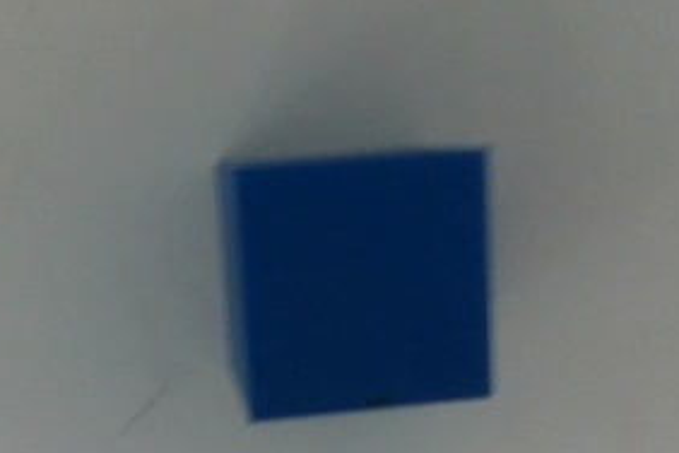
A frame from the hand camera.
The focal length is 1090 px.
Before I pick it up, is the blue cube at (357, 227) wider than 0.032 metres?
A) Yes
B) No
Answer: A)
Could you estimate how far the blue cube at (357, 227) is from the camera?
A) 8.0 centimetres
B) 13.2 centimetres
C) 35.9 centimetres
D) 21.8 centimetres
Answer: D)
